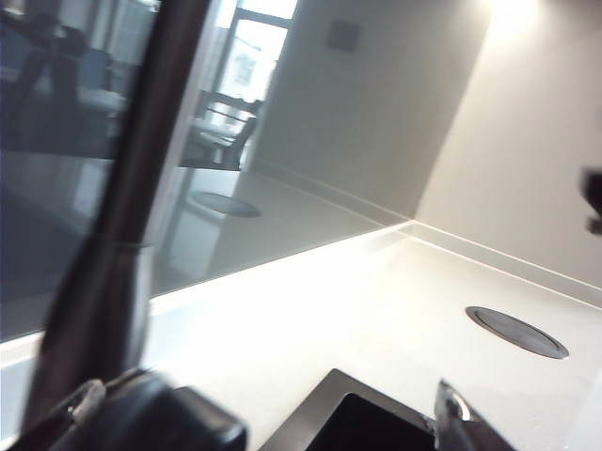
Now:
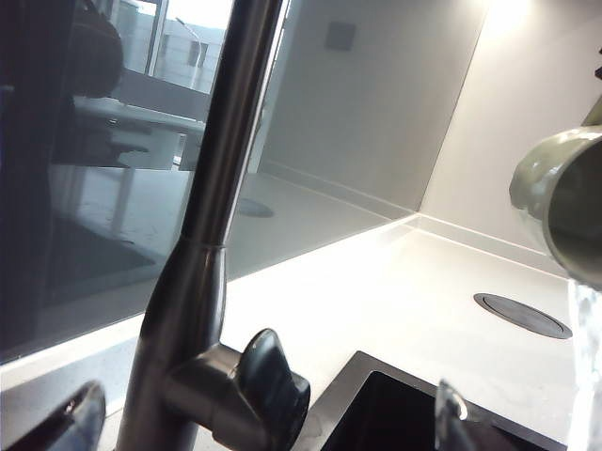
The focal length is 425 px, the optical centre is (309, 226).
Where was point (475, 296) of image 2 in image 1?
[467, 309]
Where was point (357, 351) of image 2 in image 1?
[333, 369]
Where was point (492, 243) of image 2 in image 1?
[489, 255]
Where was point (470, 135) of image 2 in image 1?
[471, 142]
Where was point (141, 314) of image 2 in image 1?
hidden
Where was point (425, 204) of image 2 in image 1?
[420, 211]
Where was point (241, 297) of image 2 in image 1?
[205, 303]
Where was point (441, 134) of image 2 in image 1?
[441, 140]
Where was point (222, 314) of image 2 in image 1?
[145, 329]
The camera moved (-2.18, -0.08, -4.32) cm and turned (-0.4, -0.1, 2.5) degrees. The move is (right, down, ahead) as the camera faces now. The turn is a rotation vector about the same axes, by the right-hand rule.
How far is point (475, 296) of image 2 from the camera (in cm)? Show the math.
Match in image 1: (467, 309)
Lens distortion: small
Without the rotation = (467, 309) rotated by (0.4, 0.1, -2.5) degrees = (471, 299)
Shift in x = 471 - 475 = -4 px, too small to triangulate
Depth by eye ~ 79.5 cm
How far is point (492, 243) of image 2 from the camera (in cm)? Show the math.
Match in image 1: (489, 255)
Lens distortion: small
Without the rotation = (489, 255) rotated by (0.4, 0.1, -2.5) degrees = (491, 244)
Shift in x = 491 - 492 = -1 px, too small to triangulate
Depth by eye ~ 125.8 cm
